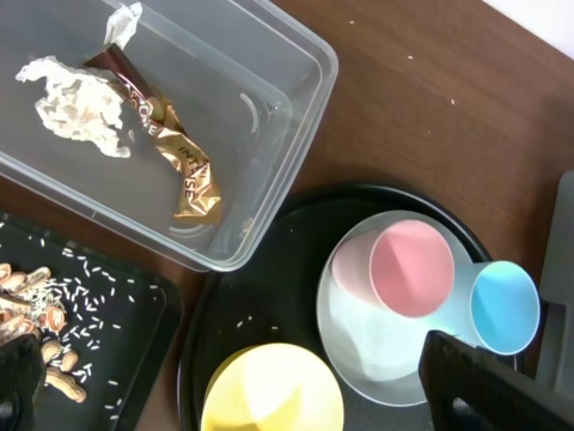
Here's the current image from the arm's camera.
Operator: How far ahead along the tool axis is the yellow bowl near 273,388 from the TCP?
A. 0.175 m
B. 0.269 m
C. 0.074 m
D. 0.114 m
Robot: A
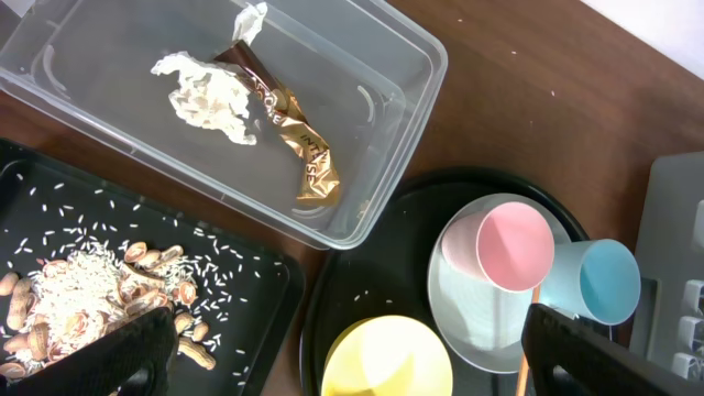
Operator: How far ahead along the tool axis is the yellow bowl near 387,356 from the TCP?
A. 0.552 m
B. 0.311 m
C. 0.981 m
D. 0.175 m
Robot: D
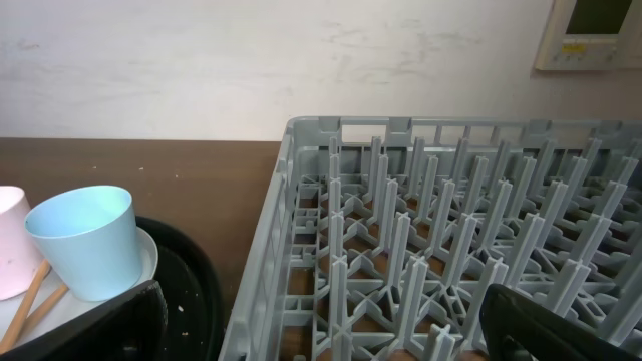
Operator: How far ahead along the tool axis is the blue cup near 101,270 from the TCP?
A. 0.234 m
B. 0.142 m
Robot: B
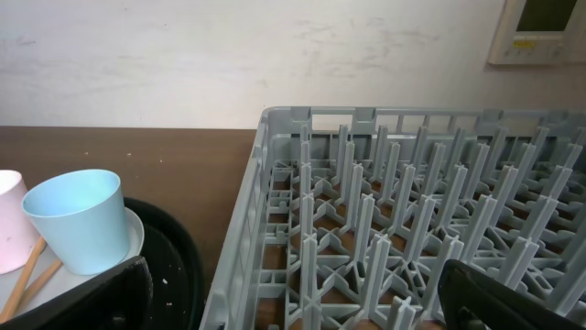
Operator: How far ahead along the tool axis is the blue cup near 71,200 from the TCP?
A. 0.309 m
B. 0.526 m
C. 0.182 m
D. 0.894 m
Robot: C
